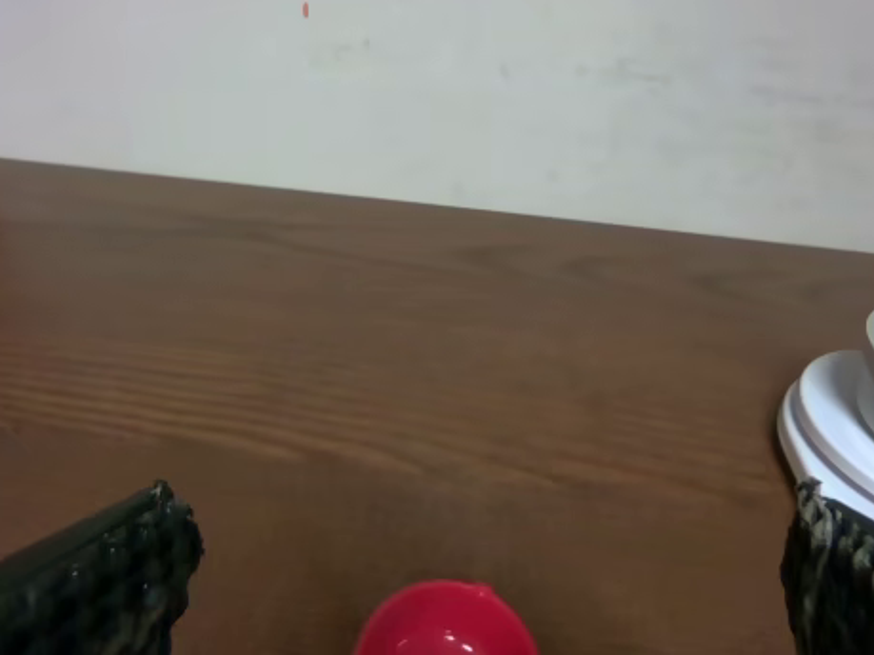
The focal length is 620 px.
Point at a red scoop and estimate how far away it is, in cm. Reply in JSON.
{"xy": [442, 617], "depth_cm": 22.5}
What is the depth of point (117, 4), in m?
0.533
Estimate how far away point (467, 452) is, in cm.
33.3
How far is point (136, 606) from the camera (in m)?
0.081
